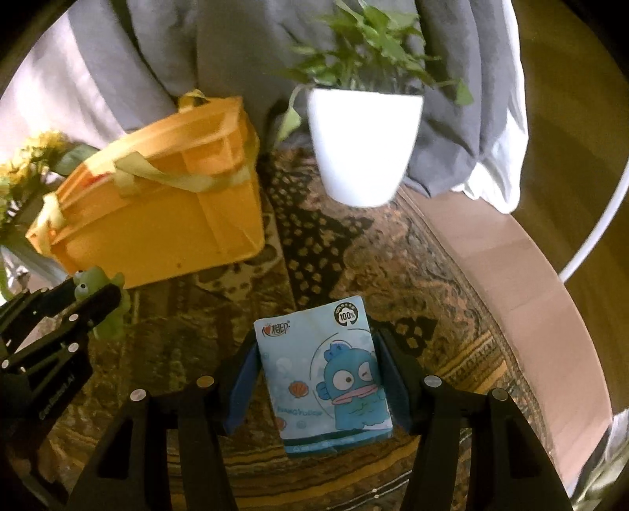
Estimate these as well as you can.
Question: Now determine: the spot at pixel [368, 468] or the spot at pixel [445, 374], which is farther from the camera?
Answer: the spot at pixel [445, 374]

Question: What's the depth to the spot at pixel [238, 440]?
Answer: around 0.146 meters

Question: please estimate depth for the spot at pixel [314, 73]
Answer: around 0.182 meters

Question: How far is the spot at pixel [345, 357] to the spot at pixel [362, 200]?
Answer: around 0.242 meters

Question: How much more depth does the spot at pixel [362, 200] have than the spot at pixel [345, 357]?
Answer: around 0.201 meters

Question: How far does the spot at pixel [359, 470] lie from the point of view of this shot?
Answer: around 0.130 meters

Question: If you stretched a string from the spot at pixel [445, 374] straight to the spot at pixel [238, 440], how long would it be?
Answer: around 0.178 meters

